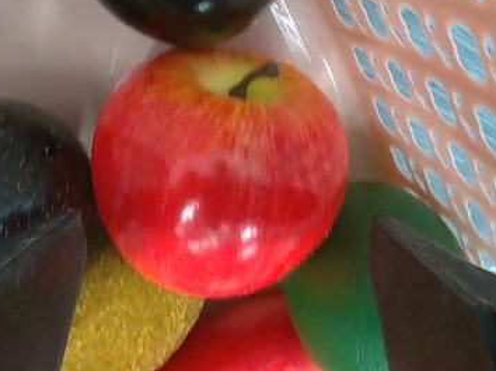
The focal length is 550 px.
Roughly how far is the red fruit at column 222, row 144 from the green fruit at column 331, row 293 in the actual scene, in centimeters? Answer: 6.7 centimeters
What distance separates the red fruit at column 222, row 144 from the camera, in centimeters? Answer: Roughly 13.9 centimeters from the viewpoint.
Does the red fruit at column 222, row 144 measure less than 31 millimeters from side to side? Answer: No.
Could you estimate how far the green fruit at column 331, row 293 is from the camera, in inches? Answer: 6.9 inches.
